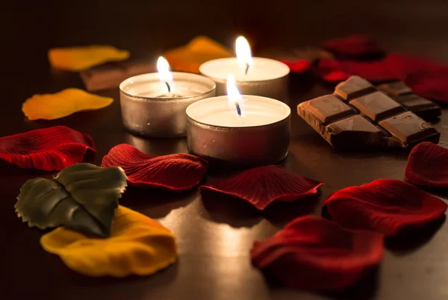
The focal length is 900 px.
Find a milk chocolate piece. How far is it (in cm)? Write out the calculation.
Location: (366, 119)
Endpoints: (297, 107), (439, 133)
Apparent size = sqrt((439 - 297)^2 + (133 - 107)^2) = 144 px
Real size: about 5.8 cm
Depth = focal length * real size / apparent size = 900 * 5.8 / 144 = 36.2 cm
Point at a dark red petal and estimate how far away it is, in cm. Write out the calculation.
Location: (318, 254)
Endpoints: (251, 254), (382, 253)
Apparent size = sqrt((382 - 251)^2 + (254 - 253)^2) = 131 px
Real size: about 4.1 cm
Depth = focal length * real size / apparent size = 900 * 4.1 / 131 = 28.2 cm
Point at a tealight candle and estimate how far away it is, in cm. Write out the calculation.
Location: (239, 129)
Endpoints: (187, 126), (289, 132)
Apparent size = sqrt((289 - 187)^2 + (132 - 126)^2) = 102 px
Real size: about 3.9 cm
Depth = focal length * real size / apparent size = 900 * 3.9 / 102 = 34.4 cm
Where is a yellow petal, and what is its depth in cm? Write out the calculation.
Location: (116, 249)
Endpoints: (45, 249), (175, 245)
Apparent size = sqrt((175 - 45)^2 + (249 - 245)^2) = 130 px
Real size: about 4.1 cm
Depth = focal length * real size / apparent size = 900 * 4.1 / 130 = 28.4 cm
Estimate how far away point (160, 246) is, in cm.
28.6
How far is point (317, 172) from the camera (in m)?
0.340
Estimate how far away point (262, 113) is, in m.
0.364
